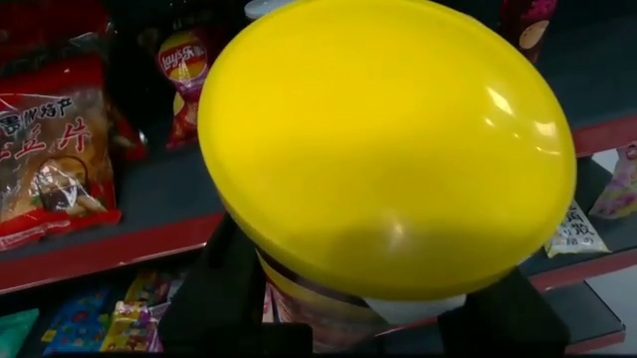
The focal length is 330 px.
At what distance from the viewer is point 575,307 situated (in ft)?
3.500

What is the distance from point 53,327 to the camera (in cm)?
79.2

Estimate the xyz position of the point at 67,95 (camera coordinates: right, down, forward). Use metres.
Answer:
(-0.368, -0.132, 0.465)

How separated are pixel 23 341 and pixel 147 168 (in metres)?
0.698

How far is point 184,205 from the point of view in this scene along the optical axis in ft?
1.391

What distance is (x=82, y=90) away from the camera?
1.547 feet

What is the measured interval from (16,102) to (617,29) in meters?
1.029

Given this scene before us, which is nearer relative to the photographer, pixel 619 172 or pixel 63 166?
pixel 63 166

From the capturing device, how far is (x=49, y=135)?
0.444 m

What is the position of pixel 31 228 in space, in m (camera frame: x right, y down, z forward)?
(-0.379, 0.054, 0.420)

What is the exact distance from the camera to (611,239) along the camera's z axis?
762 millimetres

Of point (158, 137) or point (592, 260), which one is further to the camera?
point (592, 260)

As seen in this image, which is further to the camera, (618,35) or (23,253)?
(618,35)

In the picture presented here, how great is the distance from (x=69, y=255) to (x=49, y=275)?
42 millimetres

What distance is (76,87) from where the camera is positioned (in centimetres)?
47.2

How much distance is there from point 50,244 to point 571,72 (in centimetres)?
80.7

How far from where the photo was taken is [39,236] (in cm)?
42.3

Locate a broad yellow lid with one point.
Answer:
(387, 139)
